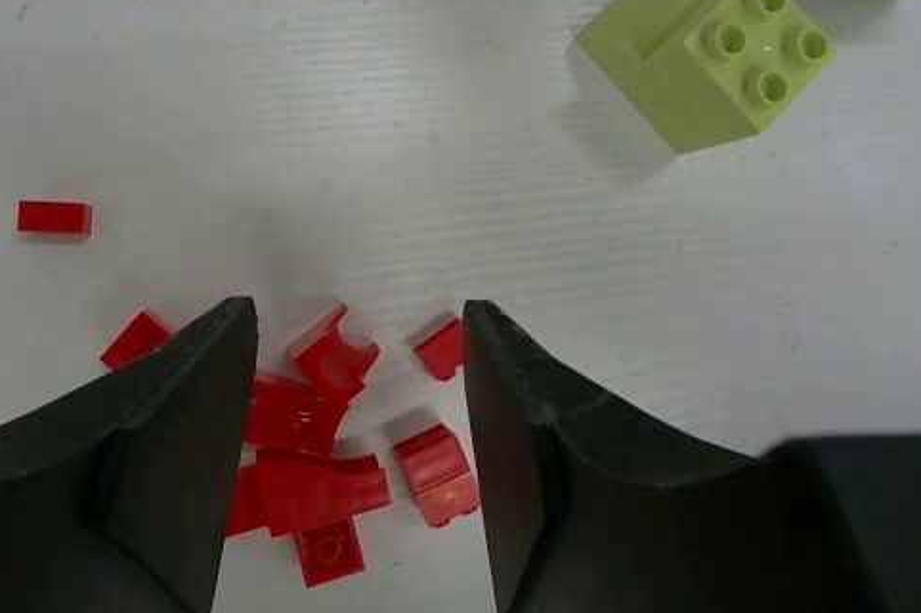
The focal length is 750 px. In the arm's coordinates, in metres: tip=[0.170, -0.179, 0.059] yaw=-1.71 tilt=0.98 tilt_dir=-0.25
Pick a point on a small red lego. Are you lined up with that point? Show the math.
Small red lego: at (327, 549)
Spot straight below the gripper: (343, 310)
Error right in the image ≈ -0.005 m
Error up in the image ≈ -0.061 m
Image right, in the arm's axes = (cos(yaw), sin(yaw)) = (cos(-1.71), sin(-1.71)) = (-0.139, -0.990)
Image up, in the arm's axes = (-sin(yaw), cos(yaw)) = (0.990, -0.139)
Move = error right × image right + error up × image up = -0.005 × (-0.139, -0.990) + (-0.061) × (0.990, -0.139) = (-0.060, 0.013) m
New position = tip + move = (0.170, -0.179) + (-0.060, 0.013) = (0.110, -0.166) m
Length of the move = √((-0.060)² + 0.013²) = 0.061 m
Lined up (within 0.02 m)? 0.061 ≥ 0.02, so no
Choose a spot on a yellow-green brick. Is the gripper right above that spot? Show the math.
Yellow-green brick: at (709, 62)
Spot straight below the gripper: (343, 310)
Error right in the image ≈ 0.087 m
Error up in the image ≈ 0.061 m
Image right, in the arm's axes = (cos(yaw), sin(yaw)) = (cos(-1.71), sin(-1.71)) = (-0.139, -0.990)
Image up, in the arm's axes = (-sin(yaw), cos(yaw)) = (0.990, -0.139)
Move = error right × image right + error up × image up = 0.087 × (-0.139, -0.990) + 0.061 × (0.990, -0.139) = (0.048, -0.095) m
New position = tip + move = (0.170, -0.179) + (0.048, -0.095) = (0.218, -0.274) m
Length of the move = √(0.048² + (-0.095)²) = 0.106 m
Lined up (within 0.02 m)? 0.106 ≥ 0.02, so no
